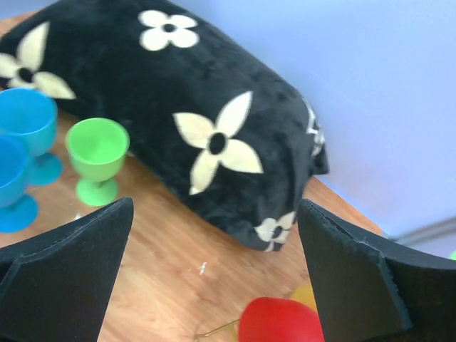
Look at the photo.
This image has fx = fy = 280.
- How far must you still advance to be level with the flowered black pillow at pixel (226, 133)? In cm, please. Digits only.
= 24.9
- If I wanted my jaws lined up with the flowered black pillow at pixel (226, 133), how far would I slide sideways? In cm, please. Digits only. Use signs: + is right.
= 0.8
